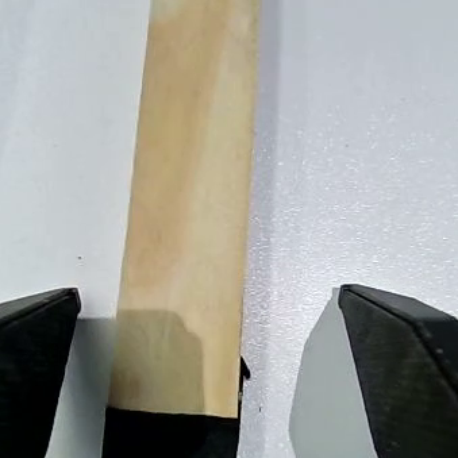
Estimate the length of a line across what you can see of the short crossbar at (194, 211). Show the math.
Physical span ~ 2.8 cm
Endpoints: (129, 207), (248, 216)
Apparent span = sqrt((248 - 129)**2 + (216 - 207)**2) = 119 px
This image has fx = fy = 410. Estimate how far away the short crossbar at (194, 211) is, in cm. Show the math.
Depth = focal length * physical span / apparent span = 410 * 2.8 / 119 = 9.6 cm
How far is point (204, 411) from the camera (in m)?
0.086
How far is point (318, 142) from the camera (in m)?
0.117
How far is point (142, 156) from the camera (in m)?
0.100
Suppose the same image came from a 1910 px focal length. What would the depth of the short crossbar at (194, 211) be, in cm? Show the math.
Depth = focal length * physical span / apparent span = 1910 * 2.8 / 119 = 44.9 cm
